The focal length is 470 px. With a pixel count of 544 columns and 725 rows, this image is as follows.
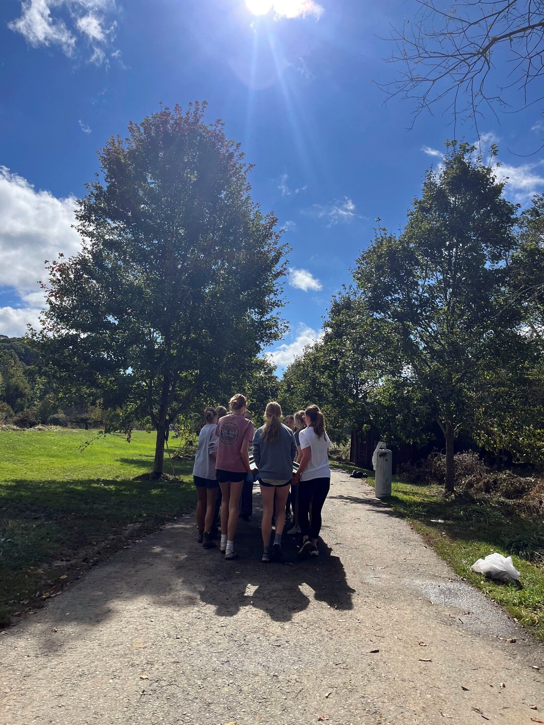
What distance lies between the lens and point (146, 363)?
47.1 ft

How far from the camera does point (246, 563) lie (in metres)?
6.09

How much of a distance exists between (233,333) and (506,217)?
9.03m

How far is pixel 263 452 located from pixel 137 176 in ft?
42.5

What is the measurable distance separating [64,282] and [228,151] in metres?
7.39

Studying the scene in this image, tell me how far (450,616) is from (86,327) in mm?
13284

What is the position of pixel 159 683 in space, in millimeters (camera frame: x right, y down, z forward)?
(-752, 2154, 3123)

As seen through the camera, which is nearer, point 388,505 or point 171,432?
point 388,505

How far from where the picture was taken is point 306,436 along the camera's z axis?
6578mm

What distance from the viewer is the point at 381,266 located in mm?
14695

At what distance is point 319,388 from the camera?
26.3 meters

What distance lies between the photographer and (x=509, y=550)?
733 centimetres

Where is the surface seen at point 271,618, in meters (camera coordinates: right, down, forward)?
(-0.01, 2.38, 4.33)

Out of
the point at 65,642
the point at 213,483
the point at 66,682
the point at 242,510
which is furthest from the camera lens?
the point at 242,510

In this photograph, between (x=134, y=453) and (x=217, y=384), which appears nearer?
(x=217, y=384)

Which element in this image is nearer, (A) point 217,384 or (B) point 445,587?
(B) point 445,587

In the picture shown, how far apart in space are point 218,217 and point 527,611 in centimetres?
1445

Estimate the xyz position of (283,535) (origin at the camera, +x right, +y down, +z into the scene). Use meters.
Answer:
(0.19, 2.93, 7.87)

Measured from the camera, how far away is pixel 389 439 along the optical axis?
19.7 meters

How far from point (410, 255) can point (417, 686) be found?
12992mm

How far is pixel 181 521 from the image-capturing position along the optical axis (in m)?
9.16

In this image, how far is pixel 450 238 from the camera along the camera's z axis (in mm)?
14172

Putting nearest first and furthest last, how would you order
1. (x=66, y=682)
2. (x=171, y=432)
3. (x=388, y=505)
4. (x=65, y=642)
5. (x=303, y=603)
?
1. (x=66, y=682)
2. (x=65, y=642)
3. (x=303, y=603)
4. (x=388, y=505)
5. (x=171, y=432)
